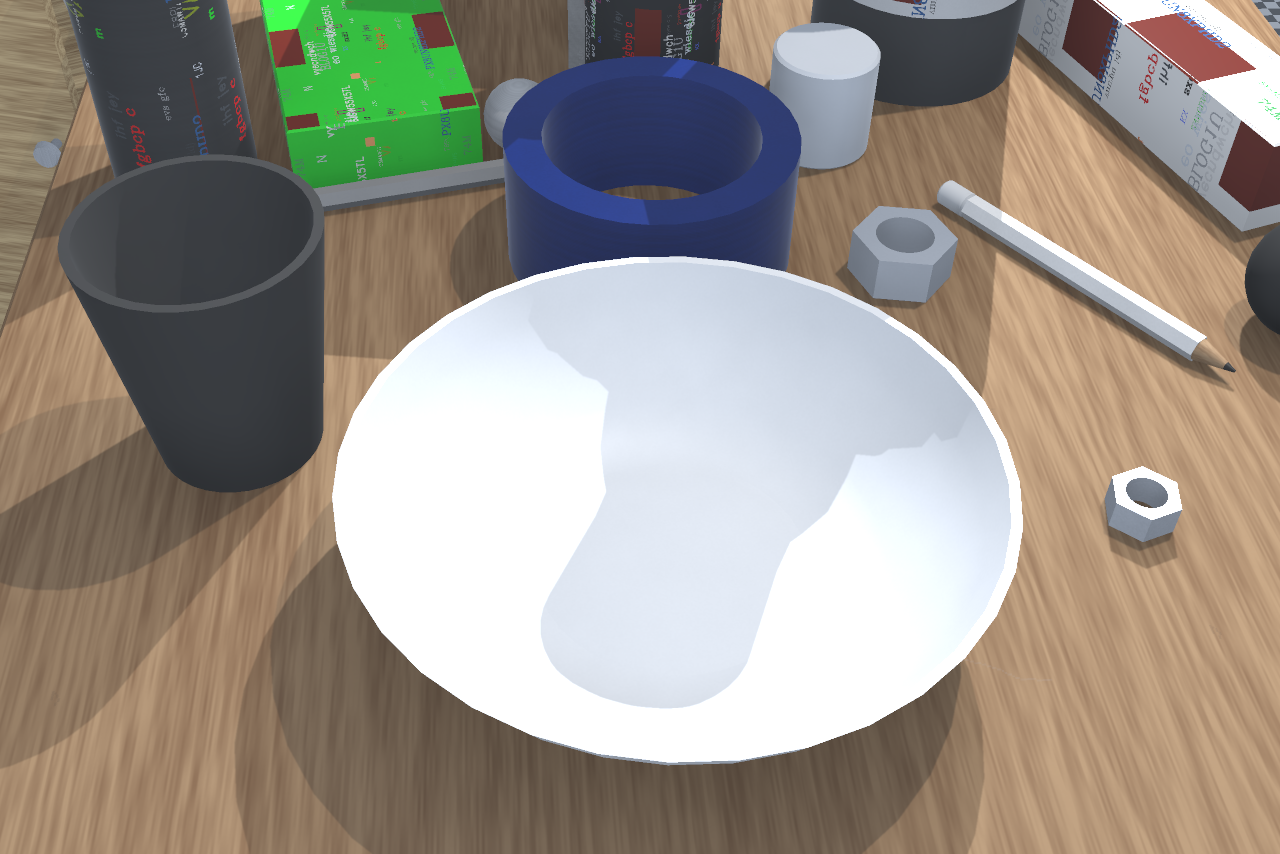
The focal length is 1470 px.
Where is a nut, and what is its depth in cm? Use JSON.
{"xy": [1147, 493], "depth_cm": 44.8}
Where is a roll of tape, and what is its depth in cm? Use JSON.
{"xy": [654, 146], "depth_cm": 55.2}
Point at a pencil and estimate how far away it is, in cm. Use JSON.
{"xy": [1082, 276], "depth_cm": 51.8}
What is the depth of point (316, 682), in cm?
39.8
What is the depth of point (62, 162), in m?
0.568
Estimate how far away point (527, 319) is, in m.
0.454
